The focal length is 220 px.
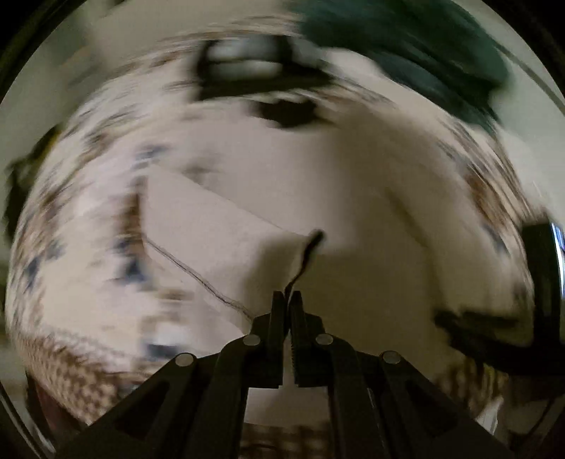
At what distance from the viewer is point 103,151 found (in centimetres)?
34.5

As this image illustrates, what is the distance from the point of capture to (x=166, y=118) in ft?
1.18

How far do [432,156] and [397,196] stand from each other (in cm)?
15.2

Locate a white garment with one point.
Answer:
(224,241)

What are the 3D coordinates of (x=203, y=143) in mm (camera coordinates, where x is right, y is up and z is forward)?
(-132, 163, 326)

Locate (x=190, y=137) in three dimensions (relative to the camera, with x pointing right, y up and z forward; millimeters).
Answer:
(-161, 182, 333)

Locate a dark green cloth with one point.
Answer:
[405,38]

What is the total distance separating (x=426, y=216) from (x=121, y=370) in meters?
0.50

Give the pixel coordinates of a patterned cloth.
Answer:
(71, 219)

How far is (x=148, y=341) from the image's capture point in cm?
21.8

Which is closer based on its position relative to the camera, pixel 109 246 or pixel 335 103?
pixel 109 246

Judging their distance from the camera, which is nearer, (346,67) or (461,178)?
(461,178)

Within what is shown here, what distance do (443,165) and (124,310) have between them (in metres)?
0.58

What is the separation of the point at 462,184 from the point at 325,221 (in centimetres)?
30.0

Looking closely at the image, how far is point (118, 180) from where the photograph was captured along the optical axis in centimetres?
30.5

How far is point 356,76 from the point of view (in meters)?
0.41

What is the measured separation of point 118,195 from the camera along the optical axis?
29.5 centimetres

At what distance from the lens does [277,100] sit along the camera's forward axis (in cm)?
36.6

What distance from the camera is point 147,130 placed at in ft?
1.14
